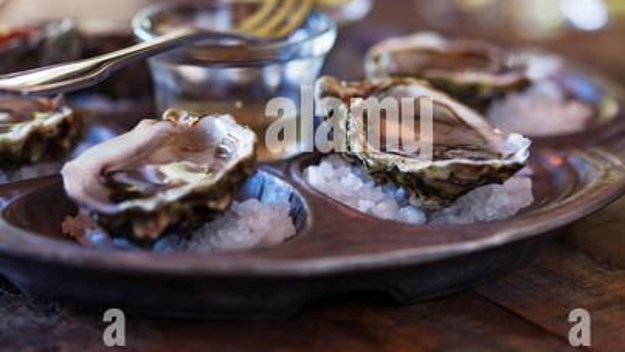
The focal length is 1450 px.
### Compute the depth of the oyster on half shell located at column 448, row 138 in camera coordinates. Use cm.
~51.0 centimetres

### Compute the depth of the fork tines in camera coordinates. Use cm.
~58.9 centimetres

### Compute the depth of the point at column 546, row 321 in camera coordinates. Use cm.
~47.1 centimetres

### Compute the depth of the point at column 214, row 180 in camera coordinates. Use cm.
~46.3 centimetres

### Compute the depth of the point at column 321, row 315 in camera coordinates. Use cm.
~47.0 centimetres

